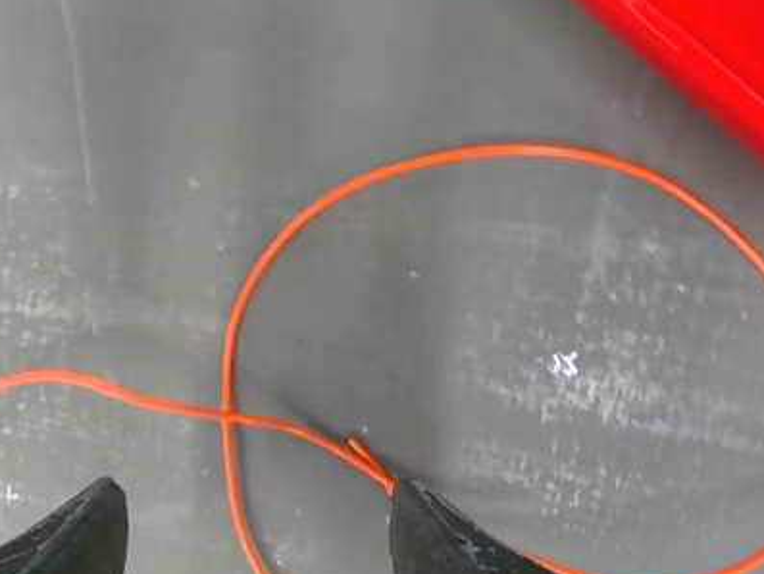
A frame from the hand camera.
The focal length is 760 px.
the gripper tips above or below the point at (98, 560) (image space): Above
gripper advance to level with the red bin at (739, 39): 3.9 cm
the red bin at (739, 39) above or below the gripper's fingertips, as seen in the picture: Above
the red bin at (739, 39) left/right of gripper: Right
